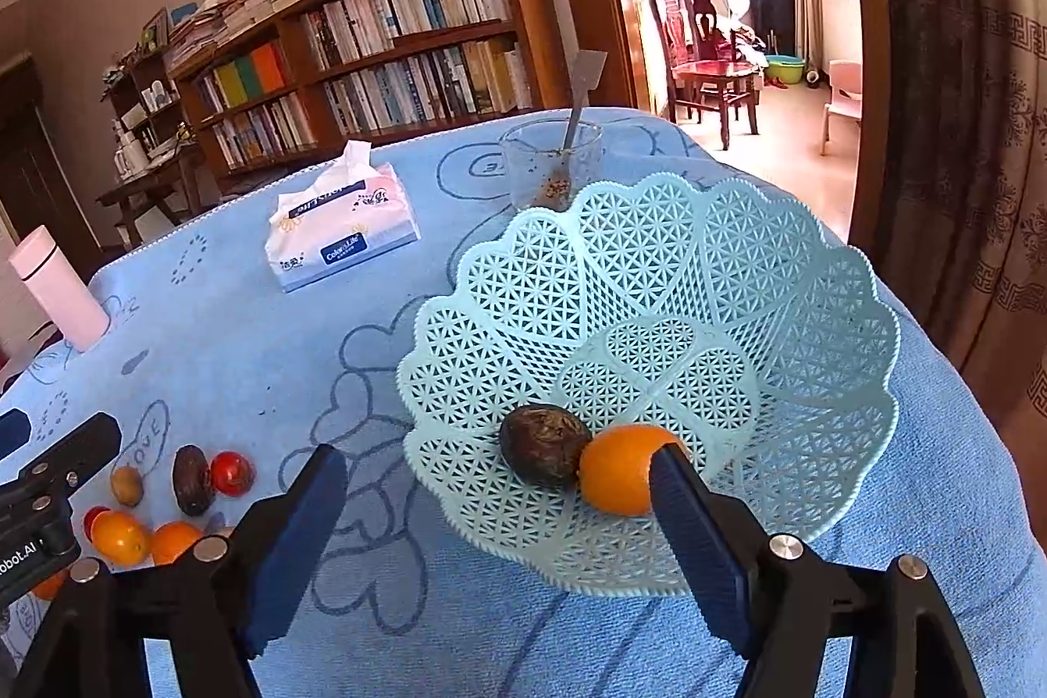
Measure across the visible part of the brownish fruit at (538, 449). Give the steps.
True size ≈ 3.4 cm
Endpoints: (526, 481), (555, 406)
Apparent size = √((555 - 526)² + (481 - 406)²) = 80 px
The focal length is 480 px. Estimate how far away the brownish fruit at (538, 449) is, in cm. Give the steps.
Distance from the camera = focal length × true size / apparent size = 480 × 3.4 / 80 = 20.4 cm
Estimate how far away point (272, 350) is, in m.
0.33
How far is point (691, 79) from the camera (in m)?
2.26
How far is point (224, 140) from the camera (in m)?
1.79
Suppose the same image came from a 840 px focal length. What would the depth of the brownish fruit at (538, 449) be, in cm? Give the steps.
Distance from the camera = focal length × true size / apparent size = 840 × 3.4 / 80 = 35.7 cm
